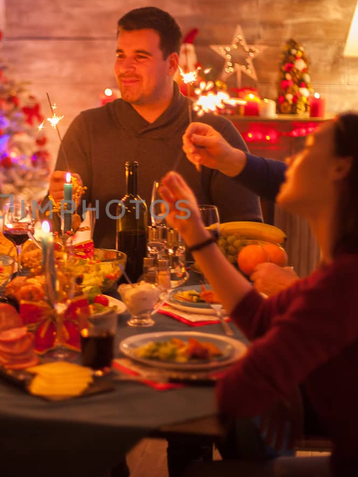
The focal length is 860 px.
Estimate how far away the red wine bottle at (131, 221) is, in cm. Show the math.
Endpoints: (134, 161), (130, 281)
Actual span ≈ 39.9 cm
Span in the image = sqrt((134 - 130)^2 + (281 - 161)^2) = 120 px
Distance = focal length * actual span / span in the image = 860 * 39.9 / 120 = 285.9 cm
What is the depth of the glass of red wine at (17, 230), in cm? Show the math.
Endpoints: (25, 200), (18, 271)
Actual span ≈ 24.4 cm
Span in the image = sqrt((25 - 18)^2 + (271 - 200)^2) = 71 px
Distance = focal length * actual span / span in the image = 860 * 24.4 / 71 = 295.5 cm
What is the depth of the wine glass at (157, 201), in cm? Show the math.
Endpoints: (158, 181), (158, 225)
Actual span ≈ 14.2 cm
Span in the image = 225 - 181 = 44 px
Distance = focal length * actual span / span in the image = 860 * 14.2 / 44 = 277.5 cm
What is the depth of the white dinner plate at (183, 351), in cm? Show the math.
Endpoints: (119, 349), (246, 349)
Actual span ≈ 29.3 cm
Span in the image = 246 - 119 = 127 px
Distance = focal length * actual span / span in the image = 860 * 29.3 / 127 = 198.4 cm
